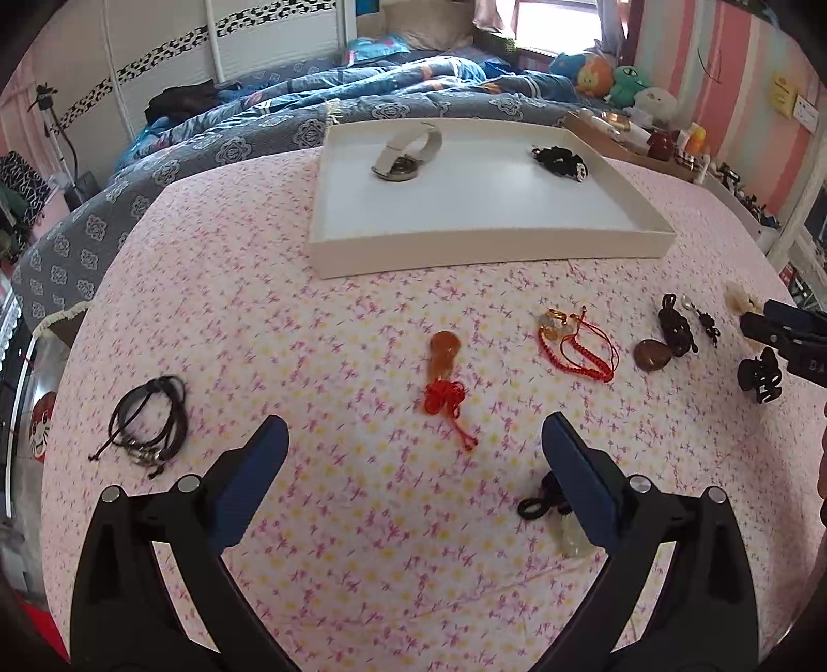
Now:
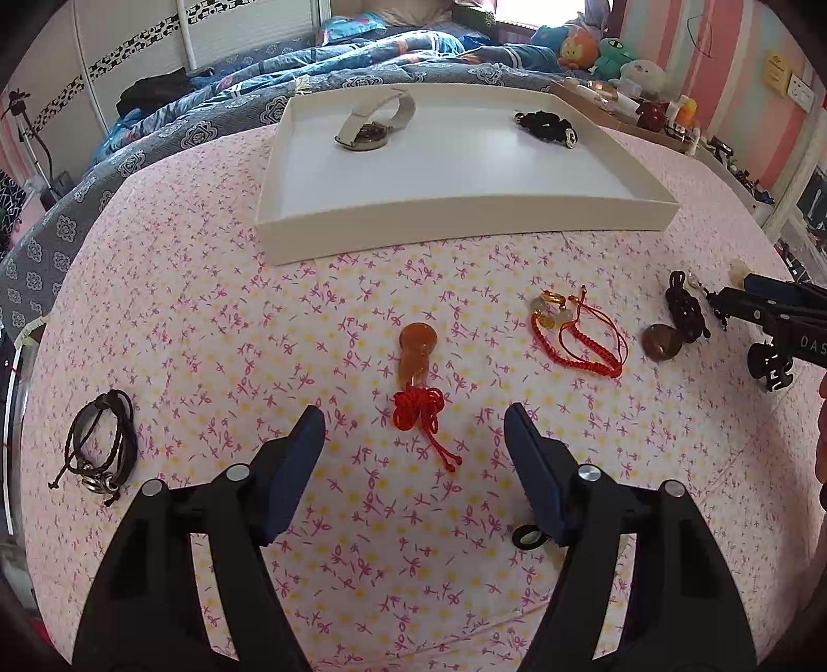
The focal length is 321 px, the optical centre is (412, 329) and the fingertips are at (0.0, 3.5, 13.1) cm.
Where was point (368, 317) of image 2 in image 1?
[404, 325]
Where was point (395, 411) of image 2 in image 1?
[425, 400]
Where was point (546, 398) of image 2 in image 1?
[548, 396]
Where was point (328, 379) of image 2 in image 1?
[371, 373]
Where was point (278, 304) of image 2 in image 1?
[326, 311]
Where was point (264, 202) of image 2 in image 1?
[314, 224]
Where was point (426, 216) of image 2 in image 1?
[453, 244]
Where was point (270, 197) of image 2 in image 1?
[319, 220]
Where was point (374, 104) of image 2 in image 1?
[408, 139]
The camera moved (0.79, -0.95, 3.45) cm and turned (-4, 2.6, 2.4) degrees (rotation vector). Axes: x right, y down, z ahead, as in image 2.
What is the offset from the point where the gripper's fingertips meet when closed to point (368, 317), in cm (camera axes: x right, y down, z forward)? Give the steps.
In image 1: (404, 325)
Lens distortion: small
Without the rotation = (404, 325) rotated by (4, -2.6, -2.4) degrees = (389, 303)
Disparity in x = 389 - 368 = 21 px
Pixels from centre = 389 - 412 = -23 px
Depth = (focal length * move right - pixels from centre * move ahead) / disparity = (321 * 0.79 - (-23) * 3.45) / 21 = (253.59 - (-79.35)) / 21 = 332.94 / 21 = 15.9 cm
Right of the camera = (x - centre x) * depth / focal length = (368 - 412) * 15.9 / 321 = -2.2 cm
Down from the camera = (y - centre y) * depth / focal length = (317 - 329) * 15.9 / 321 = -0.6 cm
From the fingertips = (right, down, depth) - fingertips = (-2.2, -0.6, 15.9) - (0.0, 3.5, 13.1) = (-2.2, -4.1, 2.8) cm
Between the fingers? no
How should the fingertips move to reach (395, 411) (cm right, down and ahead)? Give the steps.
In image 1: (425, 400)
Lens distortion: small
Without the rotation = (425, 400) rotated by (4, -2.6, -2.4) degrees = (413, 376)
Disparity in y = 376 - 411 = -35 px
Pixels from centre = 376 - 329 = 47 px
Depth = (focal length * move down - pixels from centre * move ahead) / disparity = (321 * (-0.95) - 47 * 3.45) / (-35) = (-304.95 - 162.15) / (-35) = -467.1 / (-35) = 13.3 cm
Right of the camera = (x - centre x) * depth / focal length = (395 - 412) * 13.3 / 321 = -0.7 cm
Down from the camera = (y - centre y) * depth / focal length = (411 - 329) * 13.3 / 321 = 3.4 cm
From the fingertips = (right, down, depth) - fingertips = (-0.7, 3.4, 13.3) - (0.0, 3.5, 13.1) = (-0.7, -0.1, 0.2) cm
Between the fingers? yes
